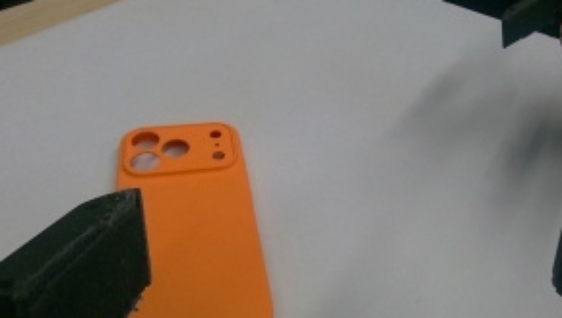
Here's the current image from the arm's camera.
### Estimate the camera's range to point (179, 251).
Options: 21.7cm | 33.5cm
21.7cm

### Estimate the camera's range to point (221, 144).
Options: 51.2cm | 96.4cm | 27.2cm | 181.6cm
27.2cm

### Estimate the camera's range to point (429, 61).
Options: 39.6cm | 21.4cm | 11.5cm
39.6cm

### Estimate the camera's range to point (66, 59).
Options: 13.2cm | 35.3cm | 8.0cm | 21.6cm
35.3cm

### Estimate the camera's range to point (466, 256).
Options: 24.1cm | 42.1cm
24.1cm

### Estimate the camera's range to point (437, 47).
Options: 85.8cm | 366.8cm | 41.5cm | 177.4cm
41.5cm

